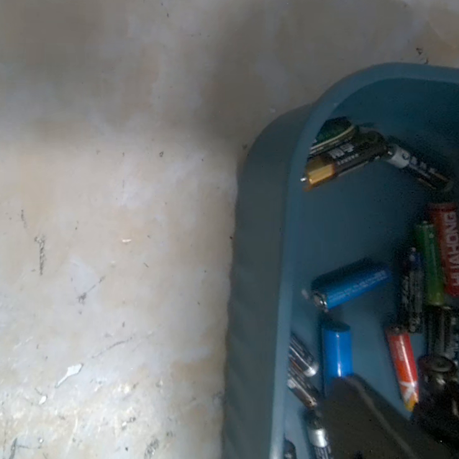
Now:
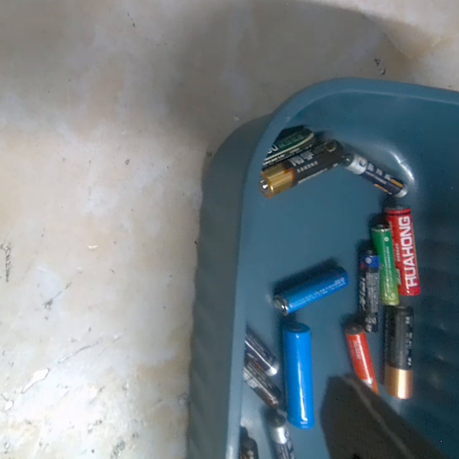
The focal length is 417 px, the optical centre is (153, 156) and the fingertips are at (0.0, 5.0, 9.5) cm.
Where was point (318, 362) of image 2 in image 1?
[358, 363]
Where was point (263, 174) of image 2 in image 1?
[306, 165]
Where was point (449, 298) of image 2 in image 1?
out of view
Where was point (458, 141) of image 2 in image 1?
out of view
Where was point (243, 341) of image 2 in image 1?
[287, 338]
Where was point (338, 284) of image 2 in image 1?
[379, 282]
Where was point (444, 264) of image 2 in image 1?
out of view
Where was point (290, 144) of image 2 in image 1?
[329, 136]
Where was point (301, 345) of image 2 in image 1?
[341, 344]
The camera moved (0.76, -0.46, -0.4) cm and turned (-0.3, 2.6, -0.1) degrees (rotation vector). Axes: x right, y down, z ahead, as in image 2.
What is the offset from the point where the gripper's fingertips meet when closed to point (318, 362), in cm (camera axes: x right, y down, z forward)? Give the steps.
In image 1: (358, 363)
Lens distortion: small
Corrected for the turn = (358, 363) rotated by (0.3, -2.6, 0.1) degrees = (334, 356)
Shift in x = 334 - 318 = 16 px
Pixels from centre = 334 - 153 = 181 px
Depth = (focal length * move right - pixels from centre * move ahead) / shift = (417 * 0.76 - 181 * (-0.4)) / 16 = (316.92 - (-72.4)) / 16 = 389.32 / 16 = 24.3 cm
Right of the camera ≈ 9.6 cm
Down from the camera ≈ 11.3 cm
From the fingertips = (right, down, depth) - fingertips = (9.6, 11.3, 24.3) - (0.0, 5.0, 9.5) = (9.6, 6.3, 14.8) cm
Would the fingertips close on that exact spot? no
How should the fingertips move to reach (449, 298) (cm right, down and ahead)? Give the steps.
In image 1: out of view, so can't triangulate
Depth by eye ≈ 23.5 cm
Right of the camera ≈ 16.8 cm
Down from the camera ≈ 7.5 cm
From the fingertips = (right, down, depth) - fingertips = (16.8, 7.5, 23.5) - (0.0, 5.0, 9.5) = (16.8, 2.5, 14.0) cm
Would the fingertips close on that exact spot? no
